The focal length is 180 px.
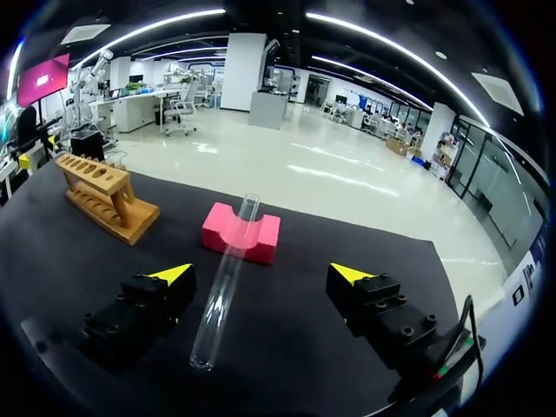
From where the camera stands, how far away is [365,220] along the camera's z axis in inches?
66.05

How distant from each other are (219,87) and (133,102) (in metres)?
2.68

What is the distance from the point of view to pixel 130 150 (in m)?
2.04

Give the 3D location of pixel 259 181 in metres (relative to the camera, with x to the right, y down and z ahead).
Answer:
(-0.079, -0.222, 1.915)

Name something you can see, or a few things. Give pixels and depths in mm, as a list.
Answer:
- slim test tube (228,278): 177 mm
- pink foam block (248,235): 200 mm
- black table (287,348): 125 mm

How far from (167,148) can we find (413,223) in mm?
3441

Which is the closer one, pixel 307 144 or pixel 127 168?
pixel 127 168

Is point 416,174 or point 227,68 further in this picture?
point 227,68

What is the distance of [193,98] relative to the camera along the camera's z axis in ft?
8.51

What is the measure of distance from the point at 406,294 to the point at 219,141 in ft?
9.32

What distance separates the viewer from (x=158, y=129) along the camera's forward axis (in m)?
2.83

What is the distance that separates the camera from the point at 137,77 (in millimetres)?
3857

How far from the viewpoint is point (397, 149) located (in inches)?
173.74

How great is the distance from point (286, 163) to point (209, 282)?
2296 mm

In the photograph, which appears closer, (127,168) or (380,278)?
(380,278)

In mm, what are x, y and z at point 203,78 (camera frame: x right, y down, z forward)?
(-1695, -3327, 3904)

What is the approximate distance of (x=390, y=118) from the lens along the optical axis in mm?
4906

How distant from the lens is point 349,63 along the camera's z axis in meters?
4.20
